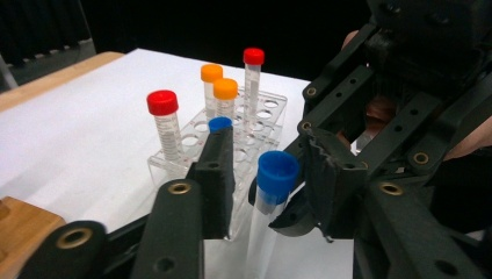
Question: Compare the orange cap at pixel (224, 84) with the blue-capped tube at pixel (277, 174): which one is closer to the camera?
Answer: The blue-capped tube

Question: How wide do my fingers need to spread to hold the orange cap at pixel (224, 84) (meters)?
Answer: 0.019 m

